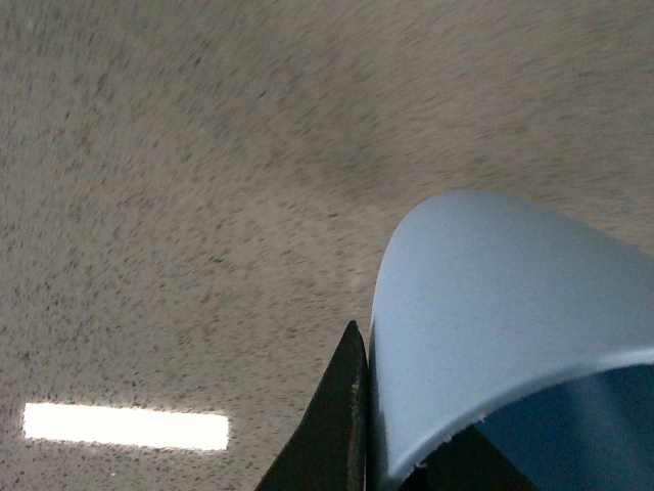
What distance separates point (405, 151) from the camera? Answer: Approximately 230 mm.
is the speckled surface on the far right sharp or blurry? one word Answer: Blurry
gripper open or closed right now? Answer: Can't tell from this view
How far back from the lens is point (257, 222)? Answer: Approximately 229 mm.
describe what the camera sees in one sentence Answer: A close-up of a smooth, curved light-blue object at the right, with dark pointed shapes next to it, over a speckled grey-brown surface with a bright white strip at lower left.
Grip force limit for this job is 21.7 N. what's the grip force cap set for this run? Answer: 21.7 N
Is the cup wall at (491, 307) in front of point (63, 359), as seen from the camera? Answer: Yep.
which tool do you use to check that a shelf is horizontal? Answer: A spirit level
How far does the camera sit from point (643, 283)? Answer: Approximately 66 mm.
